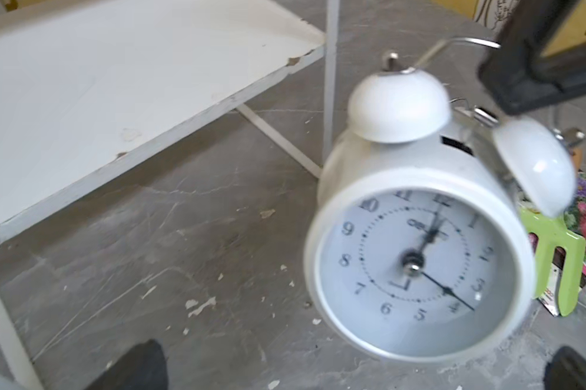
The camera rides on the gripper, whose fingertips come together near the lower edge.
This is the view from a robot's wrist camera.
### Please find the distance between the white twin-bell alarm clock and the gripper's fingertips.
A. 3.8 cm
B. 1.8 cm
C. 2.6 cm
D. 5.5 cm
D

